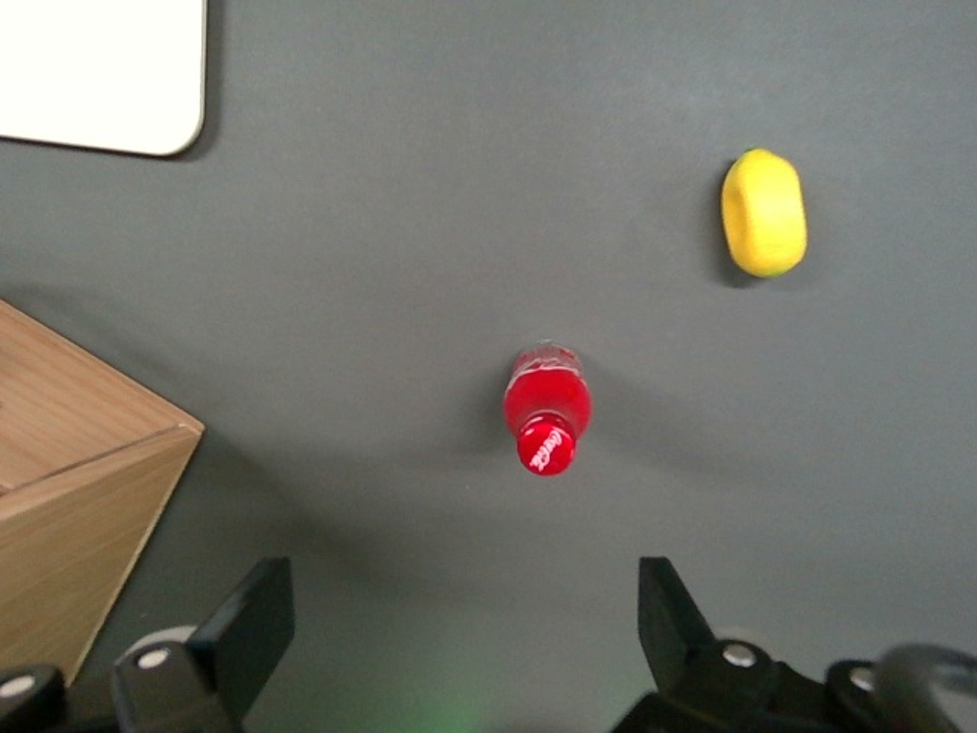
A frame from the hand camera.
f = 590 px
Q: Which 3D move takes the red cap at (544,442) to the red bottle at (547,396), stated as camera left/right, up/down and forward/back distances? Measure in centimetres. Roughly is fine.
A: 1 cm right / 2 cm up / 4 cm forward.
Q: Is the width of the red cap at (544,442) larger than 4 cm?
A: No.
